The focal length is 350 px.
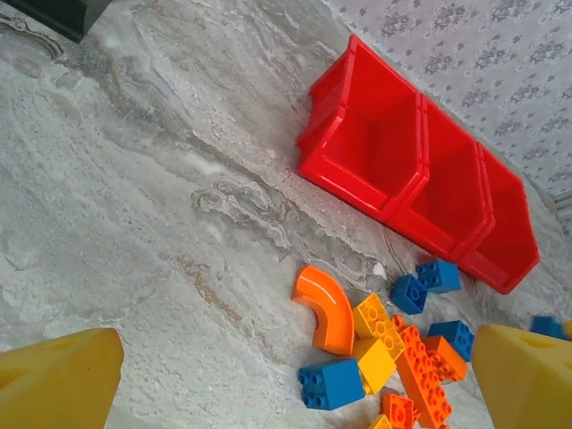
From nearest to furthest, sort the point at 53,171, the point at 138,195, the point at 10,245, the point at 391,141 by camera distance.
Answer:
the point at 10,245
the point at 53,171
the point at 138,195
the point at 391,141

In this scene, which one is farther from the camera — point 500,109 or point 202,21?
point 500,109

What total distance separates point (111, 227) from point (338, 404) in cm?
21.9

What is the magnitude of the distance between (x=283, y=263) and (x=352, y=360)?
0.103 meters

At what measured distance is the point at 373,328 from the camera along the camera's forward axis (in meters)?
0.337

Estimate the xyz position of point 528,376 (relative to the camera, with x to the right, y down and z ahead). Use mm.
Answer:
(49, 34, 72)

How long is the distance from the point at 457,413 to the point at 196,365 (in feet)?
1.016

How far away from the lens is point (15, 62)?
0.259 metres

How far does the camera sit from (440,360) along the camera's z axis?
36.6 centimetres

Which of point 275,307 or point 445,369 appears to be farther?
point 445,369

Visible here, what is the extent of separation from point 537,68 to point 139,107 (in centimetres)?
68.1

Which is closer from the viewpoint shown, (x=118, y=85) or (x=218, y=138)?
(x=118, y=85)

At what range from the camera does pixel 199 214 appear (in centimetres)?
29.9

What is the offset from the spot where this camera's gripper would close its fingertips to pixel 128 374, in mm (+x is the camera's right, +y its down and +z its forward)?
(-107, 70, 135)

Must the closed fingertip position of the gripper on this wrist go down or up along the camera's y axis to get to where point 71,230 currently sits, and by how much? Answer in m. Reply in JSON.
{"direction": "up", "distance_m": 0.025}

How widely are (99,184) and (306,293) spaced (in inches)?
7.55

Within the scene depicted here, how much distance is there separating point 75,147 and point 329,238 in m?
0.245

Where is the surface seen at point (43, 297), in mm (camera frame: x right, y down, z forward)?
(-155, 51, 217)

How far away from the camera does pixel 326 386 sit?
0.893 feet

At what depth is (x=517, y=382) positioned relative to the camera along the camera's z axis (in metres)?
0.075

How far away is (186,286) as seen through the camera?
27.0cm

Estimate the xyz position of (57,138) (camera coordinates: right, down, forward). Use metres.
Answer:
(-0.172, -0.057, 0.256)

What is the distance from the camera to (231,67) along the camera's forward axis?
0.385 metres

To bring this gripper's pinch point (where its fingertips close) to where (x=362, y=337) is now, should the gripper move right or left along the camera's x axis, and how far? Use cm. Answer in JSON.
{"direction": "right", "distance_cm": 6.8}

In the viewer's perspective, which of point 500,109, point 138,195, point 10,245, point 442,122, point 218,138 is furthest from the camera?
point 500,109

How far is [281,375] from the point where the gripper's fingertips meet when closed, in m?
0.218

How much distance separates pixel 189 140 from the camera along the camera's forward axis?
32.1 cm
